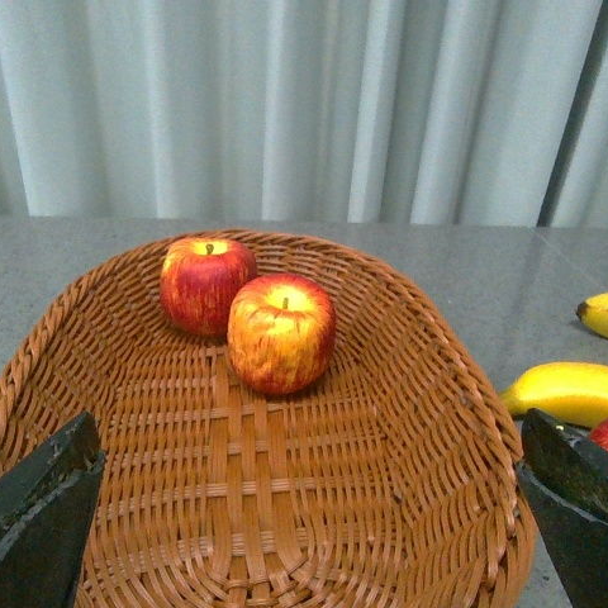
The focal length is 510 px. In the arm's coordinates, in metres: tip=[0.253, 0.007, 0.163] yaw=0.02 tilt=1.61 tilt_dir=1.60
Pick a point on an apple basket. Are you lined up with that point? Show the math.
Apple basket: pixel (361, 488)
Going straight down, the gripper lands: below the picture
Gap right in the picture ~ 0.049 m
Gap up in the picture ~ 0.109 m
Picture right, in the arm's axes = (cos(yaw), sin(yaw)) = (cos(0.02), sin(0.02)) = (1.000, 0.020)
Picture up, in the arm's axes = (-sin(yaw), cos(yaw)) = (-0.020, 1.000)
Move = gap right * picture right + gap up * picture up = 0.049 * (1.000, 0.020) + 0.109 * (-0.020, 1.000) = (0.047, 0.110) m
New position = tip + move = (0.253, 0.007) + (0.047, 0.110) = (0.300, 0.117) m
Distance to move = sqrt(0.047**2 + 0.110**2) = 0.120 m
Lined up (within 0.02 m)? 0.120 >= 0.02, so no
